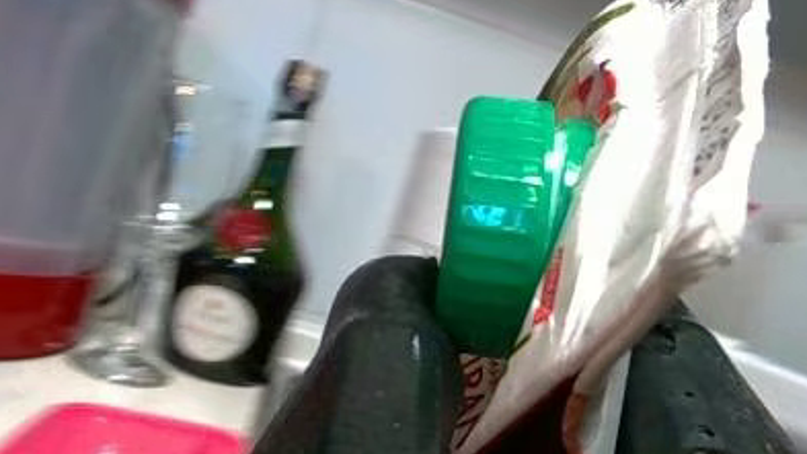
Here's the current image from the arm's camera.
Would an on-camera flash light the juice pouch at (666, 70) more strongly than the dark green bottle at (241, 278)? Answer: Yes
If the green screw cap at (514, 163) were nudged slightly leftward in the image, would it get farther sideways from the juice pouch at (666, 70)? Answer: Yes
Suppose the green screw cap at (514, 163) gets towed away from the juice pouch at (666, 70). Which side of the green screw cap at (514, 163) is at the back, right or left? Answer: Right
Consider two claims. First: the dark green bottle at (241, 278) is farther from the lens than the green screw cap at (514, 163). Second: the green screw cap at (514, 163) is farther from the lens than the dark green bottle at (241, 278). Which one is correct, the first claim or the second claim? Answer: The first claim
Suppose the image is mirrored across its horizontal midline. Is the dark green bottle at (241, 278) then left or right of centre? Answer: Left
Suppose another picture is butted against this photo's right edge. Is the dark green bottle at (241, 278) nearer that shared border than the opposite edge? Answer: No
